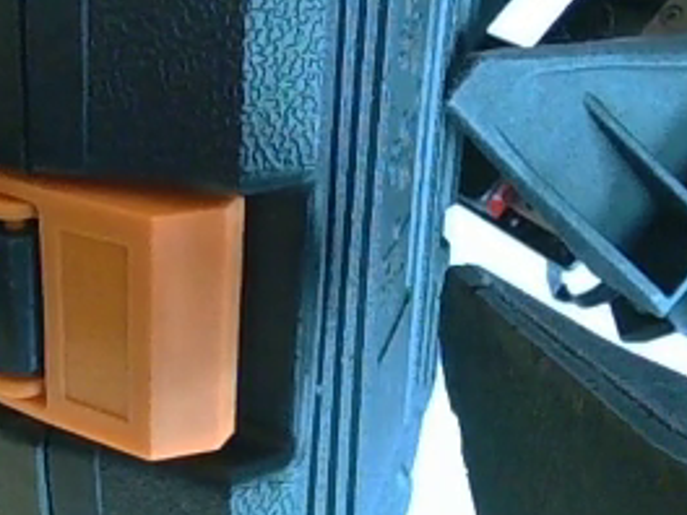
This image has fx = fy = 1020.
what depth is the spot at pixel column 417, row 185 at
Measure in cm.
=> Approximately 19.2 centimetres.
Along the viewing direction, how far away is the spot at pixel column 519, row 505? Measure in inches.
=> The depth is 4.8 inches.
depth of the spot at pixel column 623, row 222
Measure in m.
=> 0.247 metres.
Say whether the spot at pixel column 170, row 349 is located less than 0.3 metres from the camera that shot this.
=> Yes.
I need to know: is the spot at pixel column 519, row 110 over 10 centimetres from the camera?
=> Yes.
